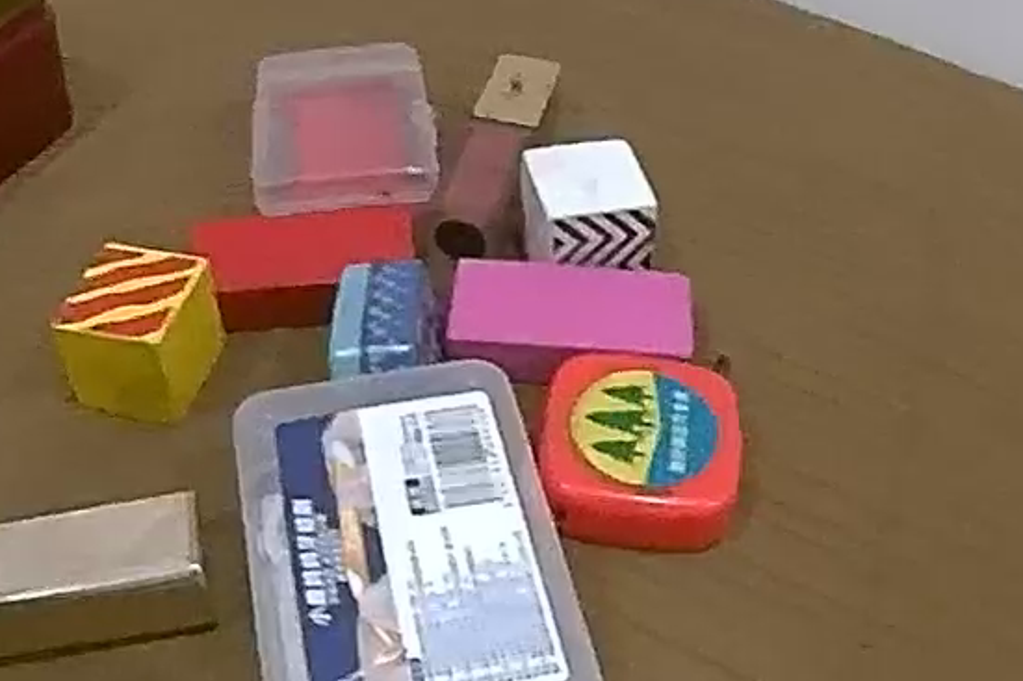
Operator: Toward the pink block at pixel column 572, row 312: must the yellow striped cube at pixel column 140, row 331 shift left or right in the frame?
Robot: Right
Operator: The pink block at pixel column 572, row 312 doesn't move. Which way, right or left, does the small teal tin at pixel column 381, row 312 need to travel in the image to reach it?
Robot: Right
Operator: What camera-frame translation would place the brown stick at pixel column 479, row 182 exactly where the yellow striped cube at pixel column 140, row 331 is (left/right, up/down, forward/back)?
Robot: 7.6 cm to the left, 4.8 cm down and 5.6 cm back
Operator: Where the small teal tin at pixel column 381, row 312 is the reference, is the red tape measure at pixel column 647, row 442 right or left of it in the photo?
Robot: Right
